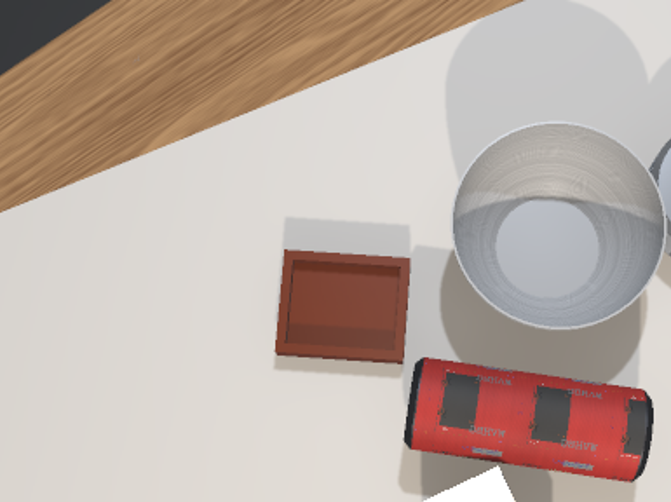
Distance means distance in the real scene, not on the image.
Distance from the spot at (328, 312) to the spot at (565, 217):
0.156 m
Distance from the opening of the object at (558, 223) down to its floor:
0.052 m
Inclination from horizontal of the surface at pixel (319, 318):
0 deg
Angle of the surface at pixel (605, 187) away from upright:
35 deg
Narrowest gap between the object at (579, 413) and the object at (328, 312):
0.010 m
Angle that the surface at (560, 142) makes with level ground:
69 deg
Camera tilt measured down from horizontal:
75 deg
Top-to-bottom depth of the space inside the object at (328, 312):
0.008 m
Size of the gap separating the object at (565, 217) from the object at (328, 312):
0.034 m
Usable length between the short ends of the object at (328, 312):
0.065 m
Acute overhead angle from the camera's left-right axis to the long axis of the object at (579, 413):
9 deg
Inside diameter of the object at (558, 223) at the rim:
0.118 m
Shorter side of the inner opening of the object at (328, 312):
0.051 m
